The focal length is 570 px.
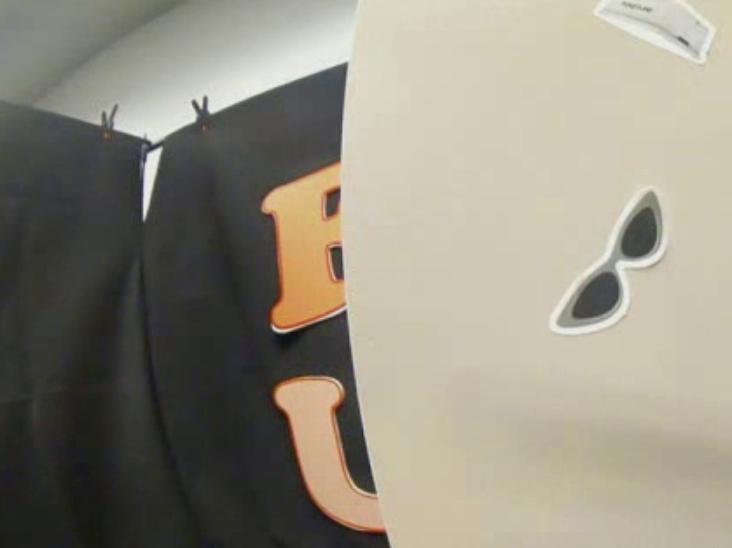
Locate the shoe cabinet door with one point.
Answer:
(689,414)

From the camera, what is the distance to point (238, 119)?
1.218 meters

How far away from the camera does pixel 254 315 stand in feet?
3.371

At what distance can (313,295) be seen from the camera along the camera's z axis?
96.5 cm

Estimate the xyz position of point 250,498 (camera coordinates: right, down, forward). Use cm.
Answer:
(-24.3, 43.5, 97.8)

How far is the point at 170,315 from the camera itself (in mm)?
1075

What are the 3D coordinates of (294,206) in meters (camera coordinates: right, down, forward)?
(-0.138, -0.140, 1.045)

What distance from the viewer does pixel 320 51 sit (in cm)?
124.0

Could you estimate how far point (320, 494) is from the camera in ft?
2.960

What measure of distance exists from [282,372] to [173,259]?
0.368 metres

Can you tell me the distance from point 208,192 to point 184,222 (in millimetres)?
84

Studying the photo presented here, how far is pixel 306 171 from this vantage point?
1063 millimetres

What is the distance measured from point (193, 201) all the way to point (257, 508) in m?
0.686

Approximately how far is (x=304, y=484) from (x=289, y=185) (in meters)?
0.596

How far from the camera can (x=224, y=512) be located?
3.160 feet
